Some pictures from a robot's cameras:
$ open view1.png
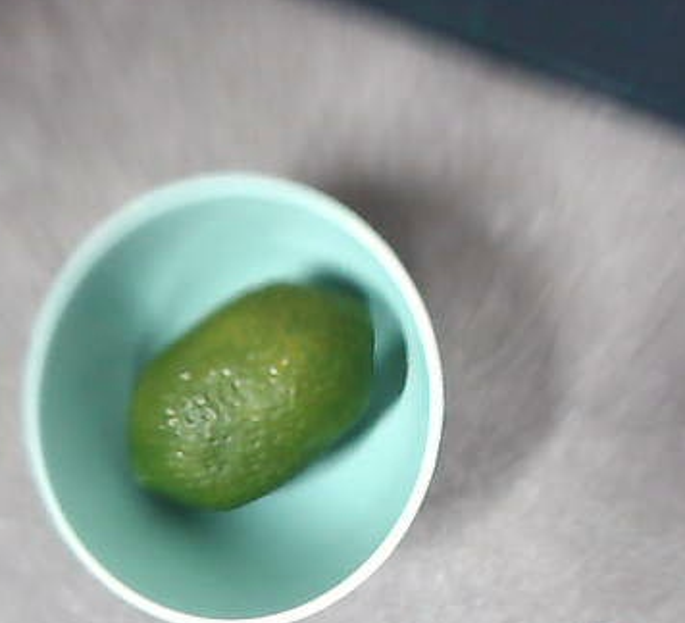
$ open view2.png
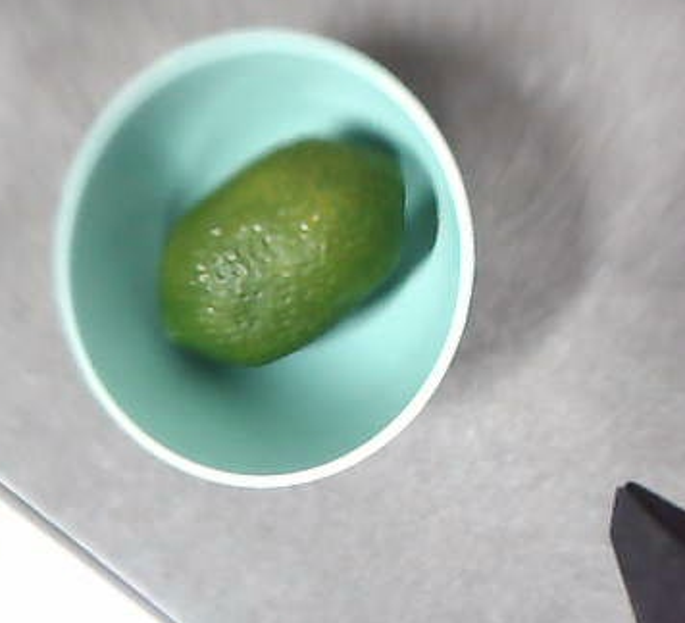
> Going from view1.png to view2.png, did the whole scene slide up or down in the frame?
up
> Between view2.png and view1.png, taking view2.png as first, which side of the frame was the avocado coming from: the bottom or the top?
the top
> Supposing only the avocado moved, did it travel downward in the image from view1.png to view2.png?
no
